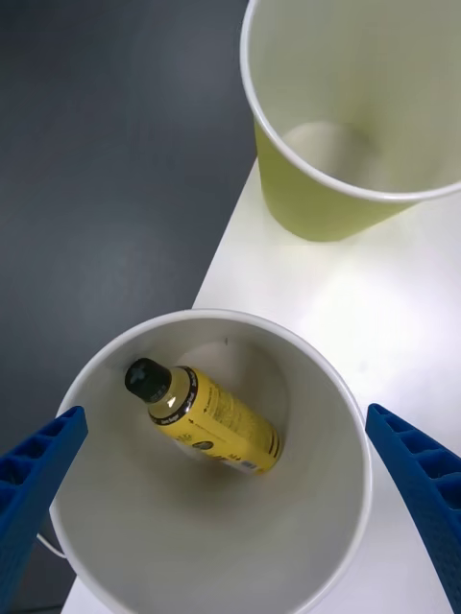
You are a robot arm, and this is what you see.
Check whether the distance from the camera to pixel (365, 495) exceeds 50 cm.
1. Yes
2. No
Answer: 2
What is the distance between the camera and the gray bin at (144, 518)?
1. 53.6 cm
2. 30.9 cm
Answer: 2
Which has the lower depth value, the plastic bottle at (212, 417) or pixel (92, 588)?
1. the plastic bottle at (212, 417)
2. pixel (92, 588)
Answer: 2
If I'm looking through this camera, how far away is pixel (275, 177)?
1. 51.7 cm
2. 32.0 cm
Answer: 2
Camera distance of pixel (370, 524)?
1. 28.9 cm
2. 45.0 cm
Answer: 2
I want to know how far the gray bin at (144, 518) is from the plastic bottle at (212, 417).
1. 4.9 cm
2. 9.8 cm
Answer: 2
